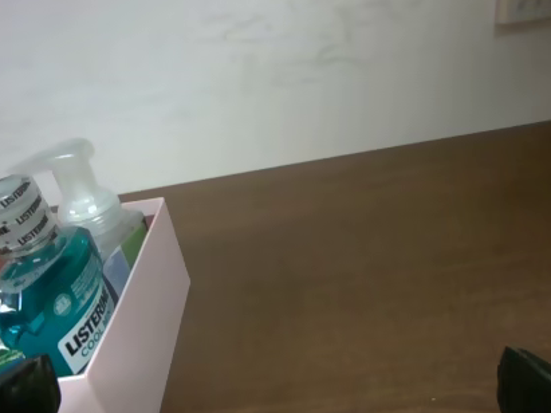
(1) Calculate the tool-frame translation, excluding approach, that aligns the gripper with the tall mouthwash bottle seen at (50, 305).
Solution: left: 0.111 m; down: 0.062 m
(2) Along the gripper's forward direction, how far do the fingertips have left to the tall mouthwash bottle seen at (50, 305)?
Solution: 0.110 m
